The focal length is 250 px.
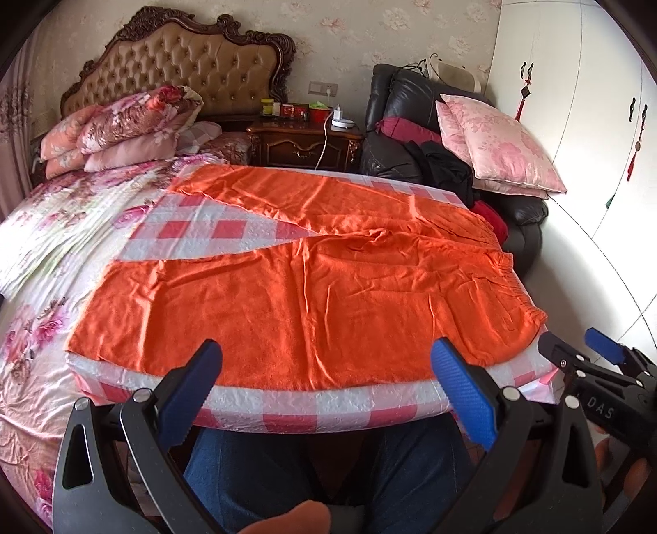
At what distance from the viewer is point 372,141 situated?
1005 mm

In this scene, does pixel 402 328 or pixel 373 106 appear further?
pixel 373 106

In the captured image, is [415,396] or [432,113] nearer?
[415,396]

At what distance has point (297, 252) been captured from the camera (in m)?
0.391

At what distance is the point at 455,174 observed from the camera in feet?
2.683

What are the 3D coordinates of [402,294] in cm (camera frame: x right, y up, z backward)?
(11.1, -3.2, -36.2)

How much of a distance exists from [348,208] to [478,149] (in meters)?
0.692

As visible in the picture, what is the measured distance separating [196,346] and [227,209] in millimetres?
286

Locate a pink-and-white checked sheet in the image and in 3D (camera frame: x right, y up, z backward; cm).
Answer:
(288, 407), at (-4.1, -14.2, -24.0)

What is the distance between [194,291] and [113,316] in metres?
0.137

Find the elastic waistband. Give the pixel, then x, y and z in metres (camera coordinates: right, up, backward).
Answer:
(513, 284), at (0.372, -0.023, -0.407)

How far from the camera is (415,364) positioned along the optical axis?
0.287 metres

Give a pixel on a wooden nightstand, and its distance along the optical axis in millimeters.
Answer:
(304, 144), 1108 millimeters

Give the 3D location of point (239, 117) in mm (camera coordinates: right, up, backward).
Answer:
(-526, 933, -1260)

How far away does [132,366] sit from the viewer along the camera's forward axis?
0.225 metres

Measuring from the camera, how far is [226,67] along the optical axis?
1047 millimetres

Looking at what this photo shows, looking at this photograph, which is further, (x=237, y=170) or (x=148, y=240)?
(x=237, y=170)

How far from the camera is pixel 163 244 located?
36.8cm

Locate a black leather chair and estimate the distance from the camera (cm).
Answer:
(412, 100), 101.7 cm

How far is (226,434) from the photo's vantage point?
0.269 m

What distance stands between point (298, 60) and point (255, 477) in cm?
175.6
